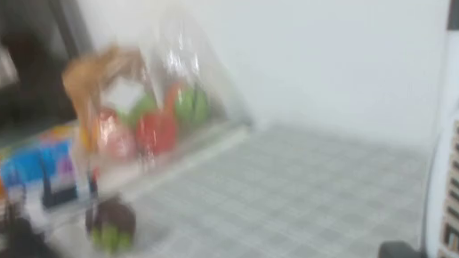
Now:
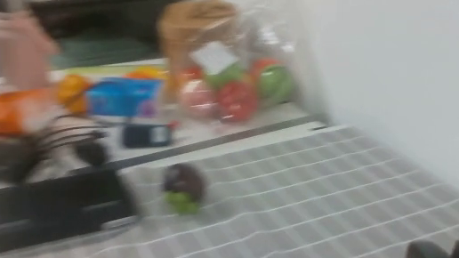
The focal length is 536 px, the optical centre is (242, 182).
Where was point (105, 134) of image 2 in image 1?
[22, 204]
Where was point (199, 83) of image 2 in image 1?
[113, 126]
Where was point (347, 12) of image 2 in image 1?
[234, 9]
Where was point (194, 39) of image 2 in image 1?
[100, 88]
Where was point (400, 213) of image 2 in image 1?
[344, 182]
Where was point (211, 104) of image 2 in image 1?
[130, 143]
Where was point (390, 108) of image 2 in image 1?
[305, 87]
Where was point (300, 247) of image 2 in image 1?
[248, 245]
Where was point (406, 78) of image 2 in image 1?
[310, 51]
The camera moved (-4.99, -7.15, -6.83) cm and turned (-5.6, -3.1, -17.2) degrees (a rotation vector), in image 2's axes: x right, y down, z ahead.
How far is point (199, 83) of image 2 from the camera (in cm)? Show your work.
Match in image 1: (113, 126)
Lens distortion: small
Corrected for the turn = (113, 126) rotated by (5.6, 3.1, 17.2) degrees = (171, 42)
Parallax in y = 42 - 83 = -41 px
Pixels from centre = 42 - 182 = -140 px
Depth = (focal length · move down - pixels from centre · move ahead) / parallax = (536 · (-7.15) - (-140) · (-6.83)) / (-41) = (-3832.4 - 956.2) / (-41) = -4788.6 / (-41) = 116.8 cm
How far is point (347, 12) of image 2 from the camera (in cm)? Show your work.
Match in image 1: (234, 9)
Lens distortion: small
Corrected for the turn = (234, 9) rotated by (5.6, 3.1, 17.2) degrees = (325, -41)
Parallax in y = -41 - 12 = -53 px
Pixels from centre = -41 - 182 = -223 px
Depth = (focal length · move down - pixels from centre · move ahead) / parallax = (536 · (-7.15) - (-223) · (-6.83)) / (-53) = (-3832.4 - 1523.09) / (-53) = -5355.49 / (-53) = 101.0 cm
